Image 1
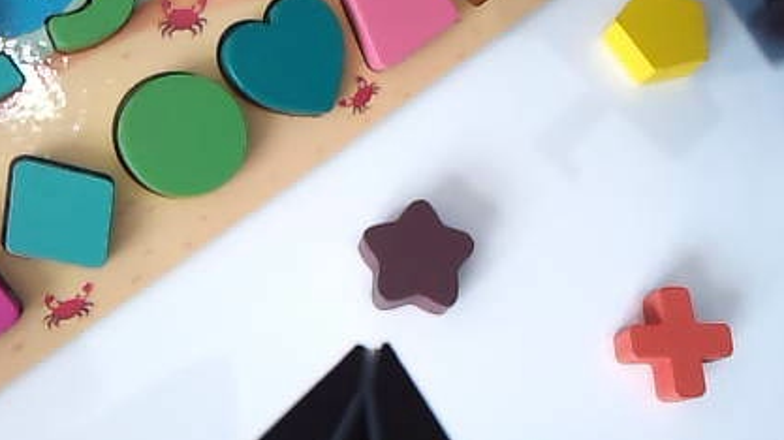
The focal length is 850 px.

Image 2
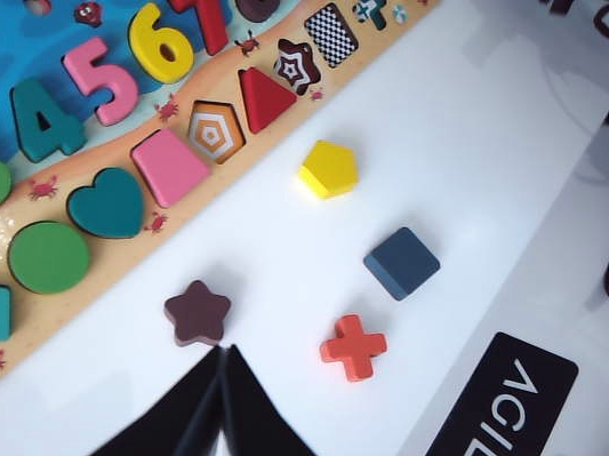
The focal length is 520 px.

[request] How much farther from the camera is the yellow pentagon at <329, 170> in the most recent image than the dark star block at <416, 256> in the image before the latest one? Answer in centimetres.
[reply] 4.7 cm
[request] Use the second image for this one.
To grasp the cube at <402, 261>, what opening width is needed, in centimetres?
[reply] 3.4 cm
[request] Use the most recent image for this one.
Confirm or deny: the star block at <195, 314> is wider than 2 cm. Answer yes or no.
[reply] yes
